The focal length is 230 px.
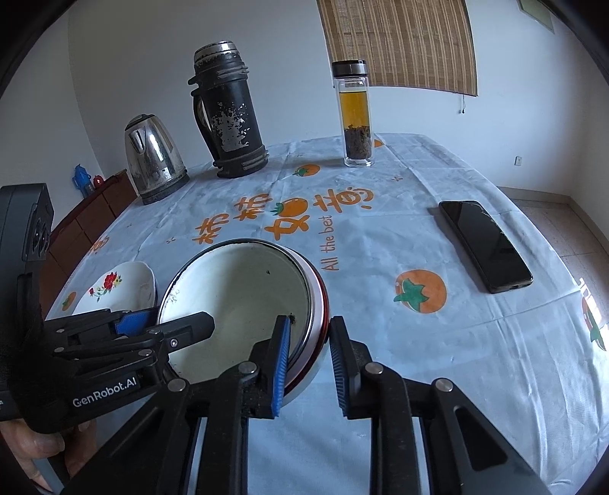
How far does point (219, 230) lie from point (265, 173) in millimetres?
209

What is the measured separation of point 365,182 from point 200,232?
28.6cm

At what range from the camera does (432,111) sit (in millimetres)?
1324

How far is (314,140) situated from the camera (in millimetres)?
629

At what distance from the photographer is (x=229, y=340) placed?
0.540 ft

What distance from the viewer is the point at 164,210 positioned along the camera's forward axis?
457 mm

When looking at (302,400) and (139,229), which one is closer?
(302,400)

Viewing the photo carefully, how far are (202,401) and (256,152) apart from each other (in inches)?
20.49

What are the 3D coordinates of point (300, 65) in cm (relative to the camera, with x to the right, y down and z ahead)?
(-4.4, -136.9, 120.2)

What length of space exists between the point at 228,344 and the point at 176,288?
57 mm

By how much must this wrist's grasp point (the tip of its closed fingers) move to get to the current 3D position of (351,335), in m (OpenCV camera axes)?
(0.036, 0.024, 0.055)

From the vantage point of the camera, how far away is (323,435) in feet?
0.422

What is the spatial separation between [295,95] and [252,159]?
130.9cm

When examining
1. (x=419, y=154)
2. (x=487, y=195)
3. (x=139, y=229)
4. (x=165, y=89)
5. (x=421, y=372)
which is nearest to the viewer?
(x=421, y=372)

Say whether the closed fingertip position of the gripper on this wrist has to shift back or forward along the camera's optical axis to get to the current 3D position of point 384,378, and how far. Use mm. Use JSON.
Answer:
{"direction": "back", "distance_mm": 57}

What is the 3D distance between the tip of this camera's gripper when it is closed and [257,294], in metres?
0.062

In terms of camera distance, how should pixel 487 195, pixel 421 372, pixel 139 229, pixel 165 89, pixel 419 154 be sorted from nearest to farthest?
pixel 421 372 < pixel 487 195 < pixel 139 229 < pixel 419 154 < pixel 165 89

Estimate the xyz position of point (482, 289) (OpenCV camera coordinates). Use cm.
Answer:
(17.7, 2.8, 18.7)

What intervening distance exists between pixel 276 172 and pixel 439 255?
373 millimetres

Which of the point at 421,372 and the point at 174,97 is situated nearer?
the point at 421,372

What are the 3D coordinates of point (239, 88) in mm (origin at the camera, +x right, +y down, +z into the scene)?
(-143, -367, 380)

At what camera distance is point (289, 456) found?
11.9cm

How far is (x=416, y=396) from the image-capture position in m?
0.067

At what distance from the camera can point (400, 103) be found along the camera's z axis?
134.2 centimetres

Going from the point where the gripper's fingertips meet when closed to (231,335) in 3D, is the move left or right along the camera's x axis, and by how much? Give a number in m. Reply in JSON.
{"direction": "left", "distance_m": 0.059}

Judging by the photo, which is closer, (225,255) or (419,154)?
(225,255)

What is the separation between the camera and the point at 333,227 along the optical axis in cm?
29.3
